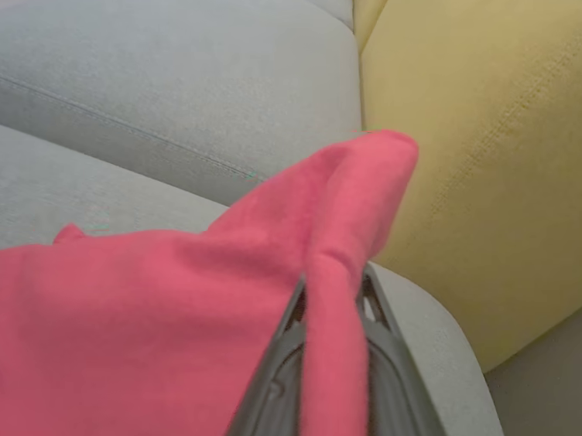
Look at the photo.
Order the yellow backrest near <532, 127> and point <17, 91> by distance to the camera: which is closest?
the yellow backrest near <532, 127>
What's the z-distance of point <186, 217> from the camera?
32.4cm
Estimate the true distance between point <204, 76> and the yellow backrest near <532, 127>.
41.1cm
